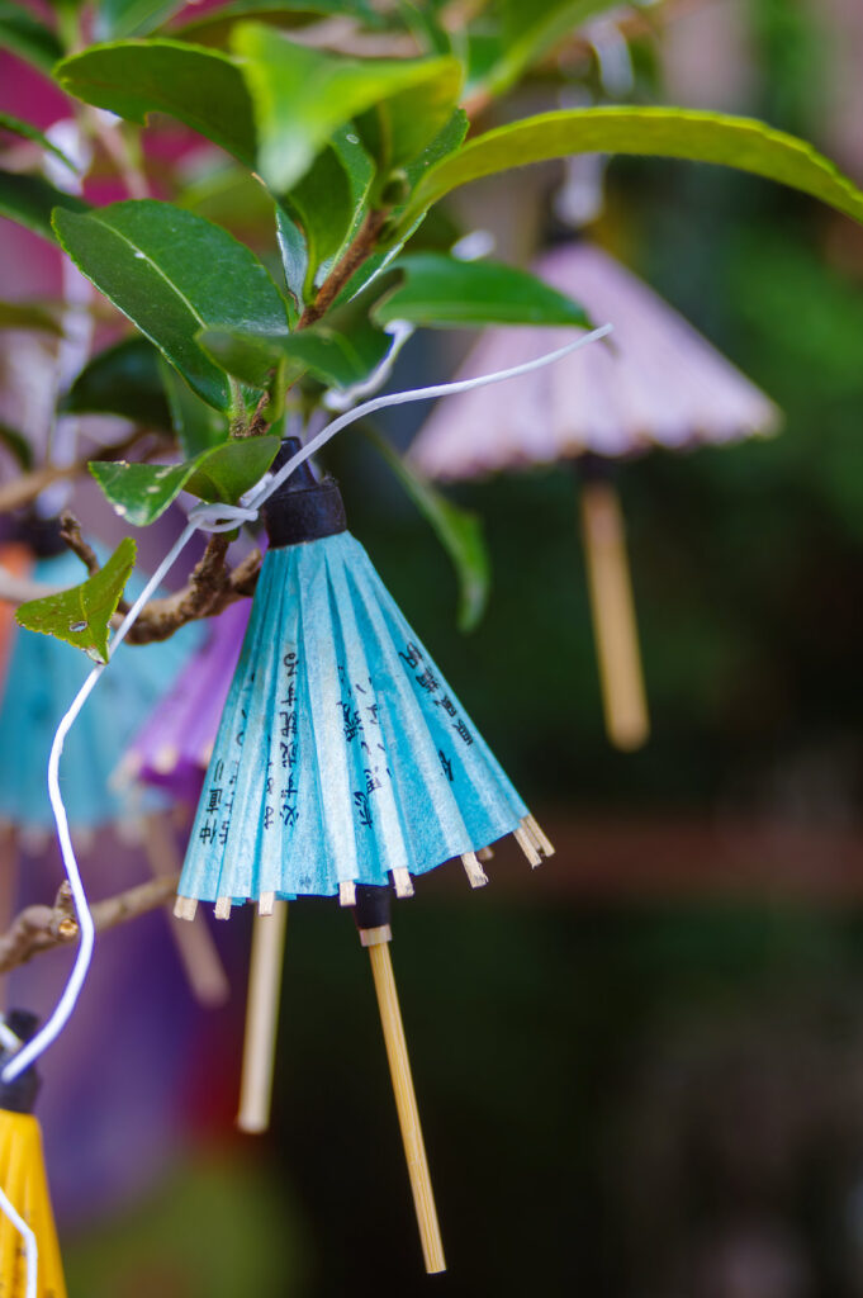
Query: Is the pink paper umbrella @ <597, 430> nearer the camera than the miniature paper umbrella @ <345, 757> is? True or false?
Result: False
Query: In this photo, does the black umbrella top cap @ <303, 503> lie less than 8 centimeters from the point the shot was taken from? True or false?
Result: False
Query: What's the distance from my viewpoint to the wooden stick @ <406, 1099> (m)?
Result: 0.173 meters
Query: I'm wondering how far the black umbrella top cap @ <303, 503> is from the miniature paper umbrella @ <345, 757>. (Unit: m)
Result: 0.031 meters
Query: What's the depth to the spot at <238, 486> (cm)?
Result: 17.3 centimeters
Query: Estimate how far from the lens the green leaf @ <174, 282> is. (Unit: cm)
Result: 17.7 centimeters
